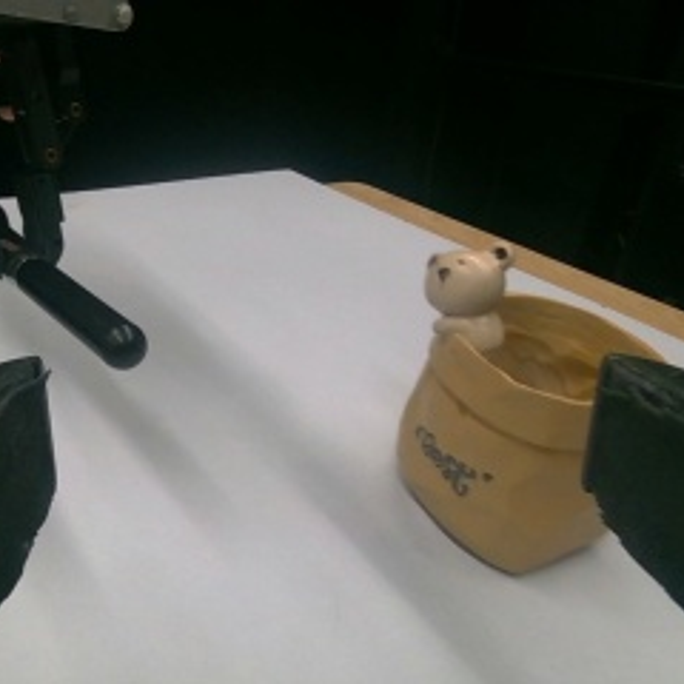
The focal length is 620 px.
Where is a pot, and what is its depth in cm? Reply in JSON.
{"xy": [500, 457], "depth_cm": 20.3}
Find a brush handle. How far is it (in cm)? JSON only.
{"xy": [81, 323], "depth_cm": 21.2}
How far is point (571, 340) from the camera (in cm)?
24.0
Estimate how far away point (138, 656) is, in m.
0.188
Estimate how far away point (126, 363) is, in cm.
20.1
